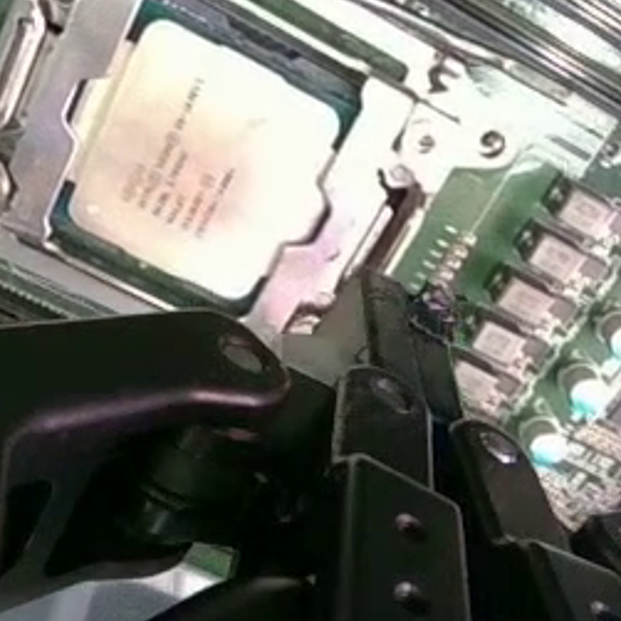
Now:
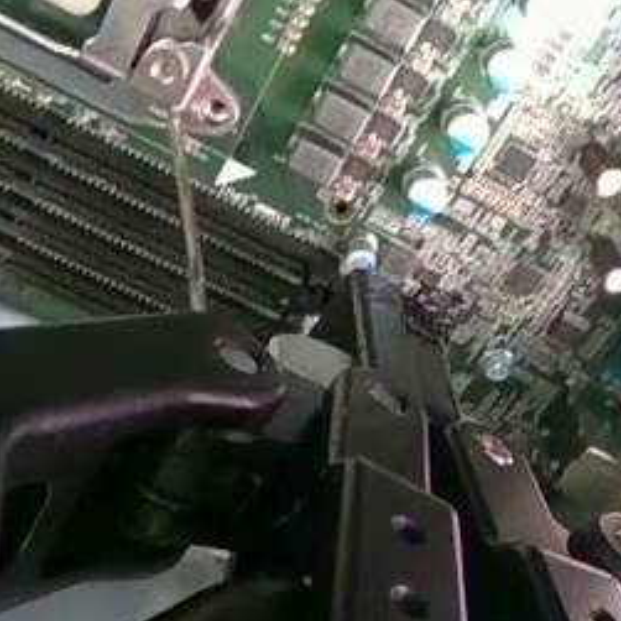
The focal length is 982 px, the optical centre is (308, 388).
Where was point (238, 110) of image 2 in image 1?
hidden
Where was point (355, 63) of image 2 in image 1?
[487, 336]
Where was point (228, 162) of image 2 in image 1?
hidden
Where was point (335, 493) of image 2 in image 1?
on the gripper
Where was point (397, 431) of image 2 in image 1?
on the gripper
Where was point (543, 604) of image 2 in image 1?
on the gripper
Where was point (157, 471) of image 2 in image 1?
on the gripper
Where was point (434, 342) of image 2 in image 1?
on the gripper
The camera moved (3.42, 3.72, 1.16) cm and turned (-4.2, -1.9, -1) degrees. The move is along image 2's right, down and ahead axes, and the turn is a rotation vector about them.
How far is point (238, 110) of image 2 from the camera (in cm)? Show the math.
Match in image 1: hidden, so can't triangulate
Depth by eye ≈ 19.6 cm
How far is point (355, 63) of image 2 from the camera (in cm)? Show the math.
Match in image 1: (487, 336)
Lens distortion: small
Without the rotation = (487, 336) rotated by (4.2, 1.9, 1) degrees = (524, 266)
Parallax in y = 266 − 63 = 203 px
Pixels from centre = 266 − 388 = -122 px
Depth = (focal length × move down − pixels from centre × move ahead) ÷ parallax = (982 × 3.72 − (-122) × 1.16) ÷ 203 = (3653.04 − (-141.52)) ÷ 203 = 3794.56 ÷ 203 = 18.7 cm
